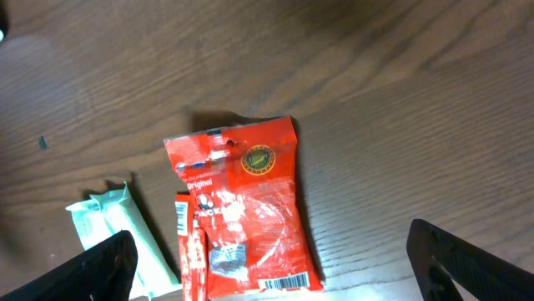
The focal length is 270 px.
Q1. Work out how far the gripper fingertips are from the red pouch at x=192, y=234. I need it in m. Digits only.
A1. 0.196

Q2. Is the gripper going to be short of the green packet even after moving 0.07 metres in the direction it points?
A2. yep

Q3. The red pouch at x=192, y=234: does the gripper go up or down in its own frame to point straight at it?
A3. down

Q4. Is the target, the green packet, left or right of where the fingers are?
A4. left

